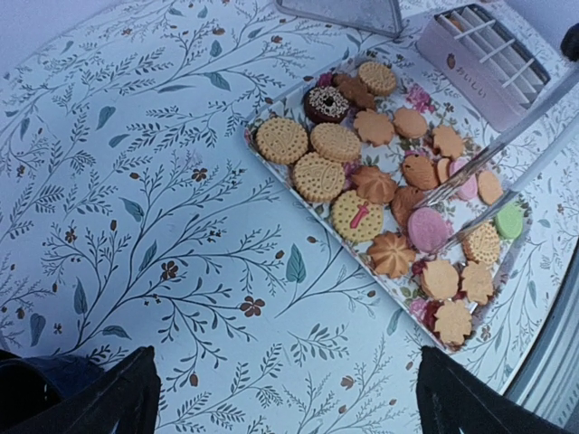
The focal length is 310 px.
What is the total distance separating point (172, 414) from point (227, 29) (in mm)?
420

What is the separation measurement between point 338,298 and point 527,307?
238 mm

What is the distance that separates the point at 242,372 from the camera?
0.225 m

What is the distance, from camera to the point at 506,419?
4.7cm

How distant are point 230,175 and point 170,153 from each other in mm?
64

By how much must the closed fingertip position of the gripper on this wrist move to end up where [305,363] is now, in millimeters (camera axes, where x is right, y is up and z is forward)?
(15, -72, 140)

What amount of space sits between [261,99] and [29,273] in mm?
296

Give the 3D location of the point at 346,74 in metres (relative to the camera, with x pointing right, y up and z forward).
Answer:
(0.066, 0.154, 0.317)

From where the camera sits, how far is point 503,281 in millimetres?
260

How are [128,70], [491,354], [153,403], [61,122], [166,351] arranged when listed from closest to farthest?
1. [153,403]
2. [166,351]
3. [491,354]
4. [61,122]
5. [128,70]

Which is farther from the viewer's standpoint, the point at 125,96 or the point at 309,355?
the point at 125,96

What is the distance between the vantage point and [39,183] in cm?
24.9

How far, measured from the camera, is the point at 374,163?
294mm

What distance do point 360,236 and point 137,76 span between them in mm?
295

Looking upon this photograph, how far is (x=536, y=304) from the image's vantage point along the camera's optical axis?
0.273 metres

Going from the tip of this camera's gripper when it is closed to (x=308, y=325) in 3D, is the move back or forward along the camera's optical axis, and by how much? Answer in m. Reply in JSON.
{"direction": "forward", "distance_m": 0.150}

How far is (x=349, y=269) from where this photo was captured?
0.262 metres

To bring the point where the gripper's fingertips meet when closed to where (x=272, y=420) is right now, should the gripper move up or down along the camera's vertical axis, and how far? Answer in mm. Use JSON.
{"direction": "down", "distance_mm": 119}

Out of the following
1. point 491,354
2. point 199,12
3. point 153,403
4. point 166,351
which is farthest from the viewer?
point 199,12

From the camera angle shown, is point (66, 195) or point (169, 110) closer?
point (66, 195)

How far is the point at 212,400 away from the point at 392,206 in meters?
0.233

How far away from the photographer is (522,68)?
33.1 cm

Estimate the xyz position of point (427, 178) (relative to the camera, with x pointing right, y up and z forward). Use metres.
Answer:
(0.142, 0.035, 0.288)

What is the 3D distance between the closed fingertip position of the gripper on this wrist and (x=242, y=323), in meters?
0.154

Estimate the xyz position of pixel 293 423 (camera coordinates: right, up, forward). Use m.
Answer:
(0.006, -0.175, 0.215)

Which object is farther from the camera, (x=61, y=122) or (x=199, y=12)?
(x=199, y=12)

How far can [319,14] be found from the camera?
361 millimetres
